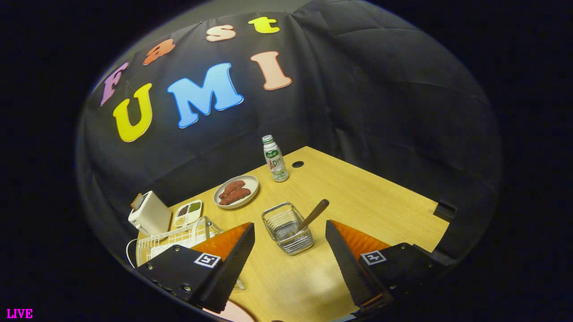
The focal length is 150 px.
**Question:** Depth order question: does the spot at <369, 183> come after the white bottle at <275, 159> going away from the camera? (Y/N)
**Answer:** N

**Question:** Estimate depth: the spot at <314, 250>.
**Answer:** ~26.4cm

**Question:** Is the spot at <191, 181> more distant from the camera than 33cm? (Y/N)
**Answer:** Y

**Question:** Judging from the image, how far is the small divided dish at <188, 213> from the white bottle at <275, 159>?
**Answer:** ~44.9cm

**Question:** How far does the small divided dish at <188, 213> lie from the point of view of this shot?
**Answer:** ~46.7cm

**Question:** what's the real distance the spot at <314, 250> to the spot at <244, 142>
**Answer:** ~65.2cm

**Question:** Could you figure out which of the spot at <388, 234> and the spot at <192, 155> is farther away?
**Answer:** the spot at <192, 155>

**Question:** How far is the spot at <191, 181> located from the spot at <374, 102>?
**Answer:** ~105.3cm

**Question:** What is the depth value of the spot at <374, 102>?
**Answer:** ~57.6cm

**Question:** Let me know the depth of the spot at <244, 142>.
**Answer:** ~73.1cm

